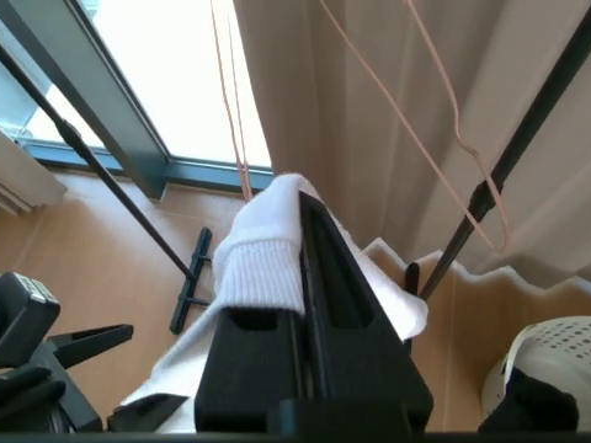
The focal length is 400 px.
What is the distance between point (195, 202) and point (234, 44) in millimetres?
745

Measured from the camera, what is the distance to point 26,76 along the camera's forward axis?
62.3 cm

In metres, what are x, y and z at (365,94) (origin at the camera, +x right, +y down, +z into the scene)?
(0.127, -0.235, 0.754)

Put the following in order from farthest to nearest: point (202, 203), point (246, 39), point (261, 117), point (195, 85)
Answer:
point (202, 203)
point (195, 85)
point (261, 117)
point (246, 39)

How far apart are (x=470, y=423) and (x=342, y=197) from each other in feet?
2.464

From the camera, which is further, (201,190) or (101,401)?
(201,190)

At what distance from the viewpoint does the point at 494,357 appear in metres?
1.259

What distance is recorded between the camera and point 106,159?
67.91 inches

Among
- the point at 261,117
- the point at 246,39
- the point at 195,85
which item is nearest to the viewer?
the point at 246,39

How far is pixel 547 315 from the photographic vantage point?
1.298m

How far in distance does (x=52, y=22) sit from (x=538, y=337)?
1.508 m

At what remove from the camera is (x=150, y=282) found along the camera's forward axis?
1490 millimetres

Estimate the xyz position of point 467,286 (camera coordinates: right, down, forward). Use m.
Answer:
(0.559, 0.212, 1.365)

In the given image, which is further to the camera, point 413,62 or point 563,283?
point 563,283

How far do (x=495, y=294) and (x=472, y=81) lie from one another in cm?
88.9

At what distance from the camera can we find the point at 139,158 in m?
1.455

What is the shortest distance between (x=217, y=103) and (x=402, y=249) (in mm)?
766

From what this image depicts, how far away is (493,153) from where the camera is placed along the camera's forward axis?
32.76 inches

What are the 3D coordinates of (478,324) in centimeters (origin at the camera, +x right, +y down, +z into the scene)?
(57.0, 32.3, 130.7)

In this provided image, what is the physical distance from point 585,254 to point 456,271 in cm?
38.9

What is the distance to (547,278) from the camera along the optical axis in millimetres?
1254

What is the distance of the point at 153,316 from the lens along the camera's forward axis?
1.424 m
